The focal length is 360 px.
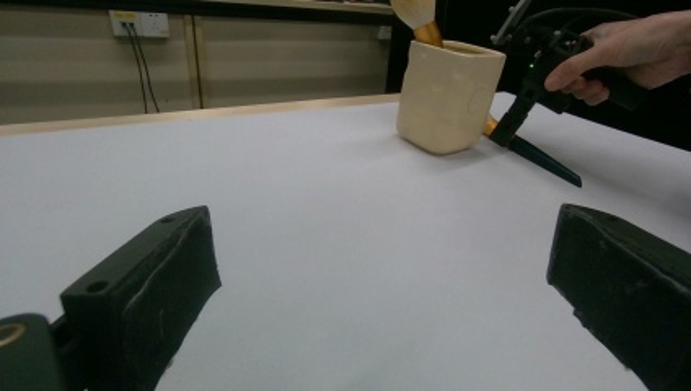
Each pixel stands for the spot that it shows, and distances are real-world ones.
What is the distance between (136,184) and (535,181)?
0.38m

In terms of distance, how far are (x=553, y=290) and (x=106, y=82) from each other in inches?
58.42

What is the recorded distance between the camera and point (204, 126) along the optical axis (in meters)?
0.39

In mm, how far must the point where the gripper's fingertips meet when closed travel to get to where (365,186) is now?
208

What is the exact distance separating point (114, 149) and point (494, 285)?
1.125ft

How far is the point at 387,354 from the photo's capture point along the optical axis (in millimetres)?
181

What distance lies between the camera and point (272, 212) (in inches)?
10.70

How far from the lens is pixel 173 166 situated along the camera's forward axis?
0.31 meters

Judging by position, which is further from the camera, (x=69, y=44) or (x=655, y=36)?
(x=69, y=44)

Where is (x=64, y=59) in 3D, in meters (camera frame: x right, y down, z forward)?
(-0.920, -0.447, 1.146)

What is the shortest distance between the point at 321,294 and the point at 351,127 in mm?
267

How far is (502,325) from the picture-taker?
205 millimetres

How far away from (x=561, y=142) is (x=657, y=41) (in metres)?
0.18

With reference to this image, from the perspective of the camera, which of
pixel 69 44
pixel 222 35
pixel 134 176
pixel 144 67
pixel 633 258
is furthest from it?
pixel 222 35

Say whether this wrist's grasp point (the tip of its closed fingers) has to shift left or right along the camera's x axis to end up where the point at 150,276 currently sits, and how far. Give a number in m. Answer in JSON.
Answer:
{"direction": "left", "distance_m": 0.046}

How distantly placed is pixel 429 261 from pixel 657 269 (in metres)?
0.18

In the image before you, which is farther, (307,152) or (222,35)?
(222,35)

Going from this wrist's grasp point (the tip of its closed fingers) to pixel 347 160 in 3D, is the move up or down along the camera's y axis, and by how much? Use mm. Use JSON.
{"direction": "up", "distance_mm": 44}

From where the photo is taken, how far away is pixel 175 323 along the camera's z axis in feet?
0.24

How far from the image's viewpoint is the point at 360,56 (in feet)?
5.84

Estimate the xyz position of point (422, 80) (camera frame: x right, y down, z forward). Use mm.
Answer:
(80, -121, 369)

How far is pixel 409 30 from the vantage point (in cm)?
136.7

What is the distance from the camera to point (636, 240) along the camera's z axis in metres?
0.07

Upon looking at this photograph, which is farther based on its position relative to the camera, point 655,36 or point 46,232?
point 655,36

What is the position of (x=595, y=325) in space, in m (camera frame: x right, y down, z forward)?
(0.057, 0.029, 0.080)

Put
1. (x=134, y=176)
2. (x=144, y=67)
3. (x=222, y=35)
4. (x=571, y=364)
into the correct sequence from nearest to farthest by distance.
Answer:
(x=571, y=364), (x=134, y=176), (x=144, y=67), (x=222, y=35)

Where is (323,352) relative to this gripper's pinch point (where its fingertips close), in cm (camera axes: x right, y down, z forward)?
(-2.1, 7.1, 6.4)
